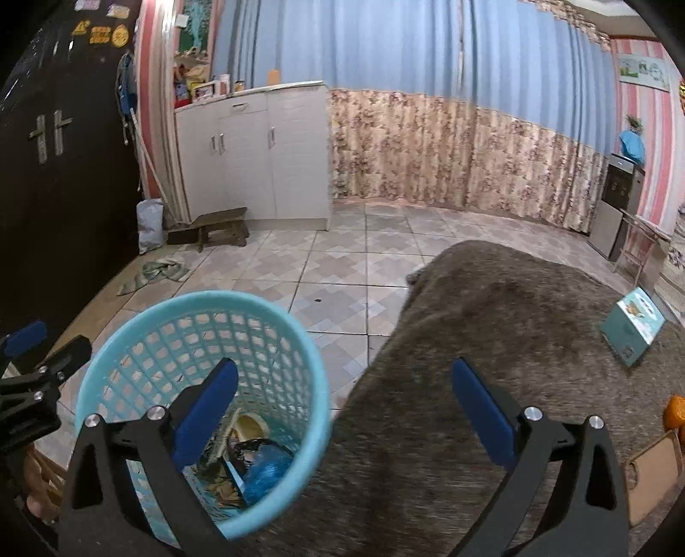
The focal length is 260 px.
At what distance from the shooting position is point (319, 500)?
0.12 meters

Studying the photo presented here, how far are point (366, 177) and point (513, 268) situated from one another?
1.92 meters

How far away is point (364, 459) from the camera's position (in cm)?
13.7

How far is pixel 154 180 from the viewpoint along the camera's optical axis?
4.454 ft

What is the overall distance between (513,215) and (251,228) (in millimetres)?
2270

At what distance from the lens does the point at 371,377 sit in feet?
0.70

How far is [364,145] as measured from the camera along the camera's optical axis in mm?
1886

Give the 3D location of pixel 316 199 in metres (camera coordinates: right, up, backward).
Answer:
(-0.161, 0.498, -1.552)

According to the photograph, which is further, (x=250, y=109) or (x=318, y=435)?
(x=250, y=109)

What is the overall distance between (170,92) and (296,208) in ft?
3.97

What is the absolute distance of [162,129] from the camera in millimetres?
1182

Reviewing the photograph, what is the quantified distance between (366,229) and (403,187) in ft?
2.22

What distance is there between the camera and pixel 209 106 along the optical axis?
3.879 ft

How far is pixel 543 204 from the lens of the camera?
1.93 m

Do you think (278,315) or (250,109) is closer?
(278,315)

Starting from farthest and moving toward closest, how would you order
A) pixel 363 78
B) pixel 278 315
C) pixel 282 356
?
pixel 363 78 → pixel 282 356 → pixel 278 315

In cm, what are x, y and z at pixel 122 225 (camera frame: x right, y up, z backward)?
(-143.3, 36.8, -123.9)

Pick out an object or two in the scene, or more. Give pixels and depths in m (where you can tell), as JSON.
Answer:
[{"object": "teal box", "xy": [633, 325]}, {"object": "basket", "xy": [205, 297], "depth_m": 0.266}]
